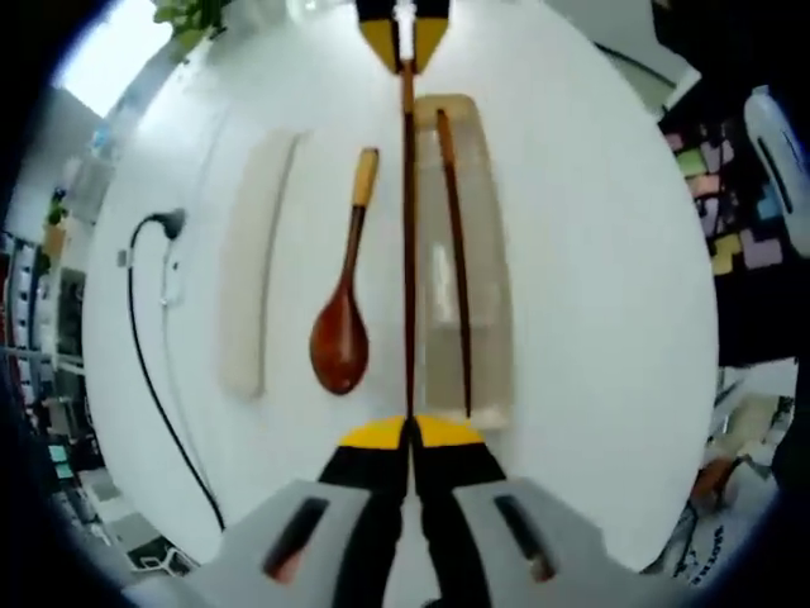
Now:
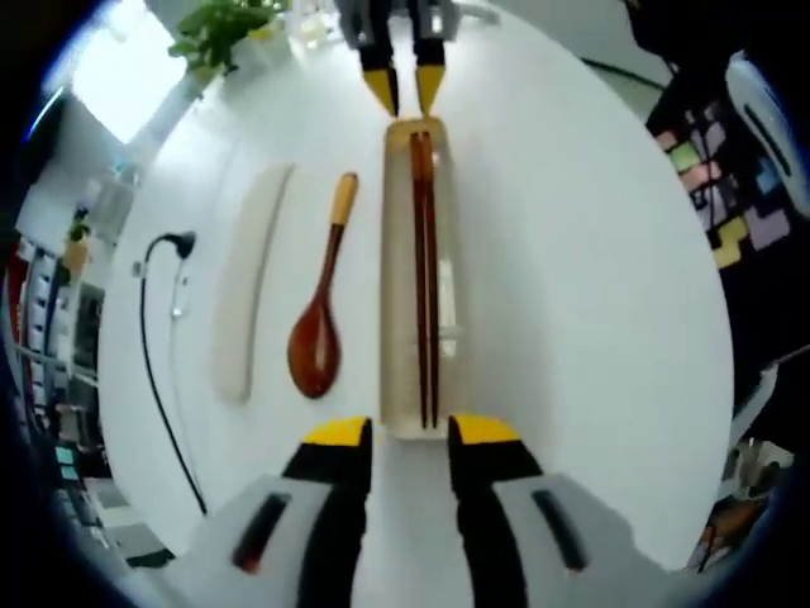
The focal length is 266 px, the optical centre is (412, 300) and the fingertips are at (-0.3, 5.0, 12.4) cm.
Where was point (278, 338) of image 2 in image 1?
[294, 330]
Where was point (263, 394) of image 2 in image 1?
[279, 390]
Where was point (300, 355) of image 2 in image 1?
[324, 349]
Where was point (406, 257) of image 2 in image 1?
[437, 244]
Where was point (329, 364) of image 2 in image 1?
[357, 358]
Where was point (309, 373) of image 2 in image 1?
[335, 368]
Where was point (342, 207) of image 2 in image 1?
[363, 186]
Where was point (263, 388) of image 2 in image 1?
[278, 383]
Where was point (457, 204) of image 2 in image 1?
[490, 189]
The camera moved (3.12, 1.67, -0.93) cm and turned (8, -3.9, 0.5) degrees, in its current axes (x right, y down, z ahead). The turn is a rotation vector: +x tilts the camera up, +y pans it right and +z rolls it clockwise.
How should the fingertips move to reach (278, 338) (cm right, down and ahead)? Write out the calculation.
Match in image 1: (294, 330)
Lens distortion: too large to triangulate
Estimated depth ~ 18.3 cm
Right of the camera ~ -10.2 cm
Down from the camera ~ 2.9 cm
Offset = (right, down, depth) - fingertips = (-10.2, 2.9, 18.3) - (-0.3, 5.0, 12.4) = (-9.9, -2.1, 5.9) cm
Is that point where the fingertips would close? no
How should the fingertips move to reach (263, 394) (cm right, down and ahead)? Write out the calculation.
Match in image 1: (279, 390)
Lens distortion: too large to triangulate
Estimated depth ~ 17.4 cm
Right of the camera ~ -11.6 cm
Down from the camera ~ 7.3 cm
Offset = (right, down, depth) - fingertips = (-11.6, 7.3, 17.4) - (-0.3, 5.0, 12.4) = (-11.3, 2.3, 5.0) cm
Is that point where the fingertips would close? no
